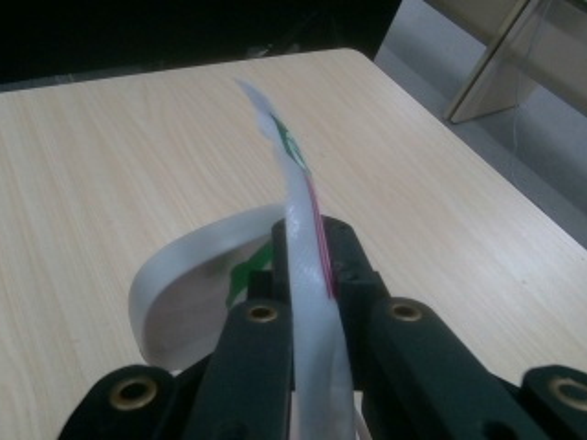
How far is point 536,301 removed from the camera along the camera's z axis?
0.388 metres

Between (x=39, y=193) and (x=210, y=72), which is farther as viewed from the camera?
(x=210, y=72)

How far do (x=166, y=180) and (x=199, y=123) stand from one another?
0.294ft

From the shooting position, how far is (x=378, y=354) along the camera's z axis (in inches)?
2.56

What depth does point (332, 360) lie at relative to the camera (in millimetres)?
75

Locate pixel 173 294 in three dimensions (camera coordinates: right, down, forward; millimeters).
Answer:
(-36, 22, 116)

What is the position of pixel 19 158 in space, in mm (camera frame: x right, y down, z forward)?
(-240, -54, 334)

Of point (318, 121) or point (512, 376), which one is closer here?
point (512, 376)

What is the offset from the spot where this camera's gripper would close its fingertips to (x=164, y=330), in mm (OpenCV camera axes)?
(-45, 30, 16)

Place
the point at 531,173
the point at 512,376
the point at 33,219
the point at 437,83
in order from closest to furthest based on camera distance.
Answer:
the point at 33,219
the point at 512,376
the point at 531,173
the point at 437,83

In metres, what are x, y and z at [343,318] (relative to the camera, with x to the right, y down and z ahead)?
(0.010, 0.020, 0.080)

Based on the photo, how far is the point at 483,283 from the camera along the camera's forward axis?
0.384 m

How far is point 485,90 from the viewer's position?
69.53 inches

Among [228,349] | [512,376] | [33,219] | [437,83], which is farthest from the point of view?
[437,83]

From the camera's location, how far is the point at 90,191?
33.2cm

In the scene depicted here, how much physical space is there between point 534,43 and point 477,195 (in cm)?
139.5

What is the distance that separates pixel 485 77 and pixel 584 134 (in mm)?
832

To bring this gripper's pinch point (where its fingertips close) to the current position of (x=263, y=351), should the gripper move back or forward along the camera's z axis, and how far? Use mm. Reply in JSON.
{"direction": "back", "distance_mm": 52}

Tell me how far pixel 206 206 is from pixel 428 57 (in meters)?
2.162

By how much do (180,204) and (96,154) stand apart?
95mm

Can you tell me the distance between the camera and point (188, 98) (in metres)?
0.442

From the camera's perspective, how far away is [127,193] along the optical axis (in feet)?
1.121

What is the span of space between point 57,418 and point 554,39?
5.882 ft

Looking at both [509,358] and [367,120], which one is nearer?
[509,358]

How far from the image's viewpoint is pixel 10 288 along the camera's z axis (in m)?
0.265

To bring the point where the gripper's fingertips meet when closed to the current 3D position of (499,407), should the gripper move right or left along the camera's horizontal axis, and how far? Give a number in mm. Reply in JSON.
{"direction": "right", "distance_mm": 23}

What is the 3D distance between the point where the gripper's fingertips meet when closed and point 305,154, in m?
0.329
